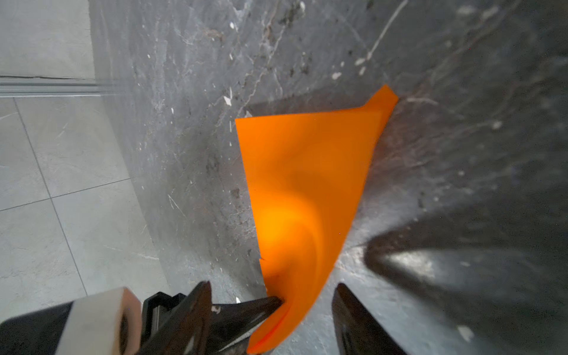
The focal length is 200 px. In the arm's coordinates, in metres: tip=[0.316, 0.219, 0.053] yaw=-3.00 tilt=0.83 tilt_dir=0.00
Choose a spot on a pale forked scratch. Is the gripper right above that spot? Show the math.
Pale forked scratch: at (381, 35)
Going straight down, the gripper lands at: (314, 253)
Error right in the image ~ 0.018 m
Error up in the image ~ 0.099 m
Image right, in the arm's axes = (cos(yaw), sin(yaw)) = (cos(-3.00), sin(-3.00)) = (-0.990, -0.141)
Image up, in the arm's axes = (-sin(yaw), cos(yaw)) = (0.141, -0.990)
Move = error right * image right + error up * image up = 0.018 * (-0.990, -0.141) + 0.099 * (0.141, -0.990) = (-0.004, -0.101) m
Target = tip + move = (0.316, 0.219) + (-0.004, -0.101) = (0.312, 0.118) m
Length of the move = sqrt((-0.004)**2 + (-0.101)**2) = 0.101 m
Lined up (within 0.02 m)? 0.101 >= 0.02, so no
